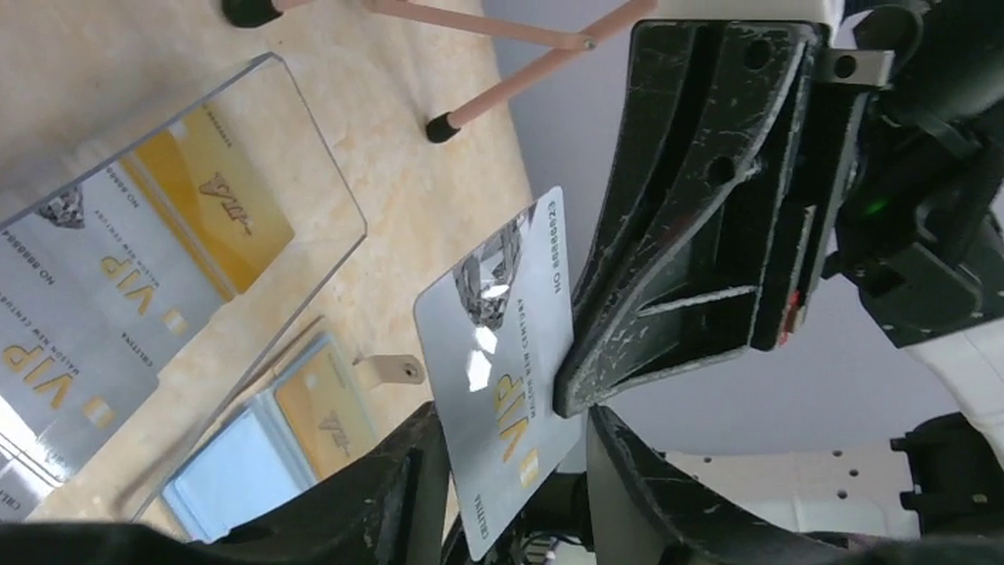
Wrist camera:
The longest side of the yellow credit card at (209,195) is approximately 7.7cm.
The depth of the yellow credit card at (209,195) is 28.5cm.
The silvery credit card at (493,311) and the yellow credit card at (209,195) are 21.3cm apart.
